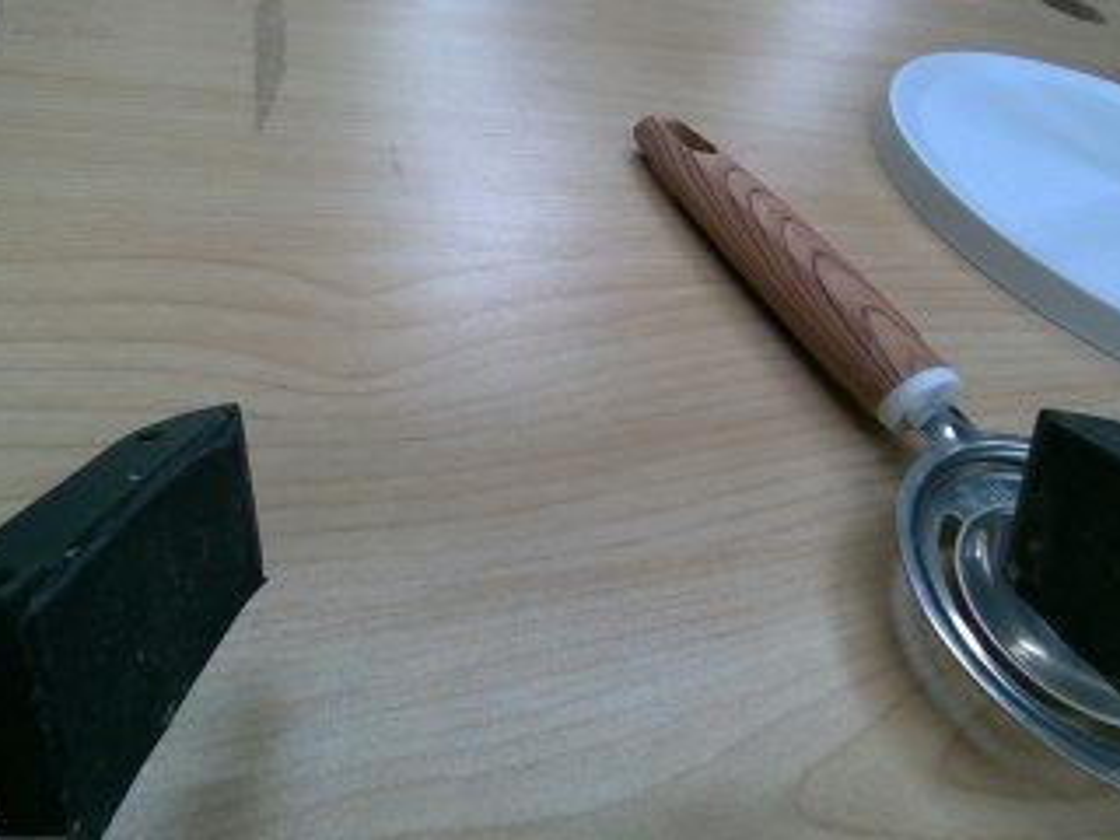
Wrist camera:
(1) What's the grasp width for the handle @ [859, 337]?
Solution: 2.0 cm.
